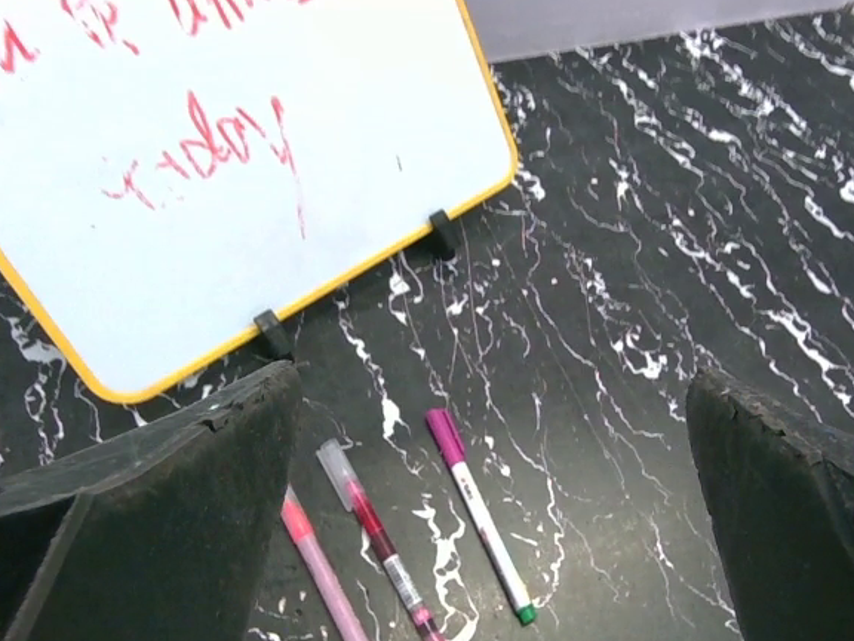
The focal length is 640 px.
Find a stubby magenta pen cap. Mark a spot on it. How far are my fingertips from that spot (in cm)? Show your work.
Where the fingertips would meet: pixel (492, 377), depth ~ 14.9 cm
Stubby magenta pen cap: pixel (442, 428), depth ~ 41.6 cm
Forward = object depth - fingertip depth = 41.6 - 14.9 = 26.7 cm
Right of the fingertips ~ -3.7 cm
Down from the fingertips ~ 6.4 cm
Straight-line distance = sqrt(forward**2 + right**2 + down**2) = sqrt(26.7**2 + (-3.7)**2 + 6.4**2) = 27.7 cm
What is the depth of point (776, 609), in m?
0.101
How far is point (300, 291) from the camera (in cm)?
44.0
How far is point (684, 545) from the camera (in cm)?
39.6
